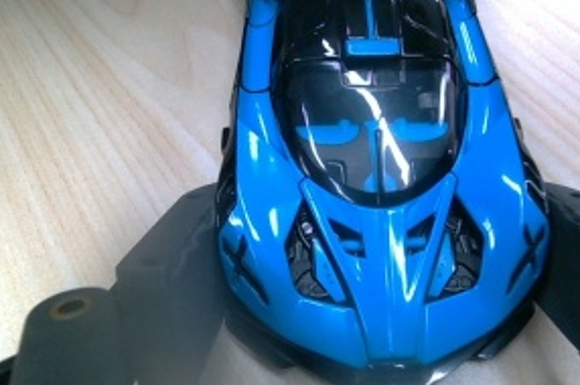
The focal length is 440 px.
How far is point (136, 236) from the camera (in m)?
0.11
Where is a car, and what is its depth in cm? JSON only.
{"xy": [380, 197], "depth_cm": 7.6}
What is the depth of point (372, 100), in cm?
8.1
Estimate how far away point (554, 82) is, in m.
0.14
